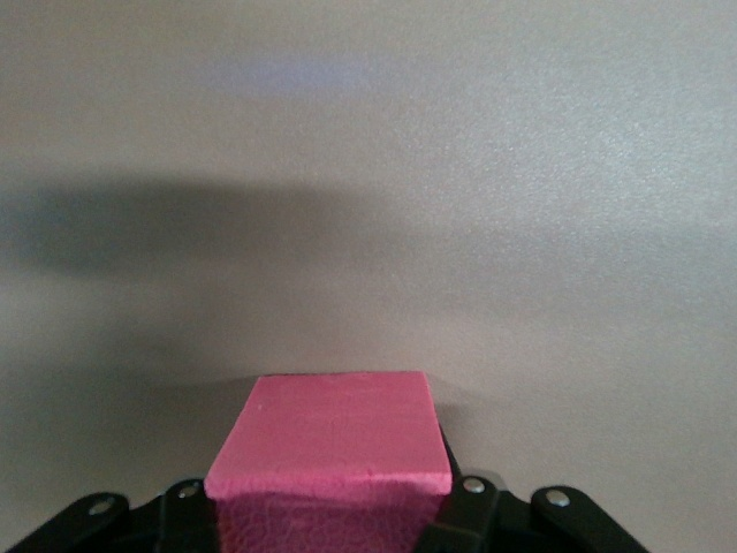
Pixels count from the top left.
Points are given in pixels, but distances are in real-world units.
<question>Find the distance between the spot at (136,211) and the spot at (388,407). No need to be exact.</question>
<answer>Approximately 107 mm.</answer>
<question>Distance of the spot at (331,422) from the lens? No need to be exact.</question>
<answer>127 mm.</answer>
<question>Where in the image can you see the pink block?</question>
<answer>(328,440)</answer>
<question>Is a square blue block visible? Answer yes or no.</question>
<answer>no</answer>
